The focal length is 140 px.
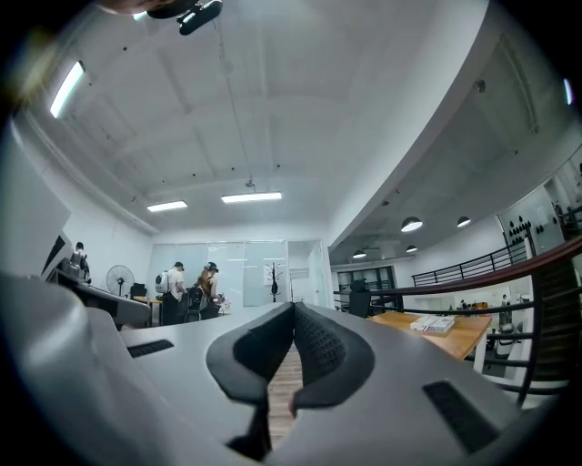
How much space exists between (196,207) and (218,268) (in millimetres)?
2419

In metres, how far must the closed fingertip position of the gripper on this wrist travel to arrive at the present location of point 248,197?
3.117

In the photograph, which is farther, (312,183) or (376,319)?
(312,183)

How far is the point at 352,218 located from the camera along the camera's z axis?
2474 millimetres

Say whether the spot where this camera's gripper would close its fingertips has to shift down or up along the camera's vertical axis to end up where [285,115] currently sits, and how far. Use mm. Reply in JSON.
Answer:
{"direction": "up", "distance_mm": 2444}

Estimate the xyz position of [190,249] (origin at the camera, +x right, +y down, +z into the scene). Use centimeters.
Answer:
(-334.8, 44.2, 381.2)

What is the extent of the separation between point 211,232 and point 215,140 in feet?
8.888

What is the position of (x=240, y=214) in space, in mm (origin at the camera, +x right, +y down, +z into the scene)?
(-1776, -703, 4297)

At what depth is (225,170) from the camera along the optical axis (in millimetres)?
3288

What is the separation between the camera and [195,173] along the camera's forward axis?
321.4 cm

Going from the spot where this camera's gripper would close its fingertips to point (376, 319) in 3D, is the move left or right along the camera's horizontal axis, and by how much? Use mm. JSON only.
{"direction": "right", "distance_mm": 811}

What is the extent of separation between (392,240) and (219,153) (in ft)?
27.109

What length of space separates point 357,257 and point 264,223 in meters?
4.579

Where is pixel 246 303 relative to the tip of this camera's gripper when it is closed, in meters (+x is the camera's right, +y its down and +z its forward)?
(-1.278, 1.742, 3.262)

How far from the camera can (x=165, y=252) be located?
3.740 meters

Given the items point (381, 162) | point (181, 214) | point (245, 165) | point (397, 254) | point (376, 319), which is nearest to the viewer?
point (376, 319)

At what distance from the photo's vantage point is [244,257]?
3815mm

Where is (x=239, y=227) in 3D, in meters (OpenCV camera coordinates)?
(-1.734, -0.249, 4.145)

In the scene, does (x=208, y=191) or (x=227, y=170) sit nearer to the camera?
(x=227, y=170)

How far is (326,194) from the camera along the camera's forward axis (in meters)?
4.190

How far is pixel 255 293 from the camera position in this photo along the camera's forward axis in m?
3.488

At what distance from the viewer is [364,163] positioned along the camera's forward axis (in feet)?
6.389

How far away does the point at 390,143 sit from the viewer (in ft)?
4.203

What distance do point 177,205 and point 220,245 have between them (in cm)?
166.0

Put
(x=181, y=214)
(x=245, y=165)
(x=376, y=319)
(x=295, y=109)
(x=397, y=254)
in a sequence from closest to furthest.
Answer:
(x=376, y=319), (x=295, y=109), (x=245, y=165), (x=181, y=214), (x=397, y=254)

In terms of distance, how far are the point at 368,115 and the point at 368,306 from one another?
2.763 meters
